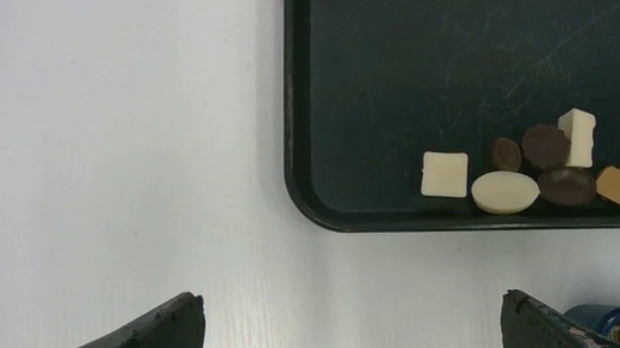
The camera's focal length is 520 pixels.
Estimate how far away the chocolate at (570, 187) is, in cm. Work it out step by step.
Actual size ~ 3.3 cm
Opposite edges: (540, 187), (595, 187)
Size in the image = 595 - 540 = 55 px
Depth = focal length * actual size / size in the image = 520 * 3.3 / 55 = 31.2 cm
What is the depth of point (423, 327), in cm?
32.4
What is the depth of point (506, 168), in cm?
32.3
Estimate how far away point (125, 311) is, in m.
0.323
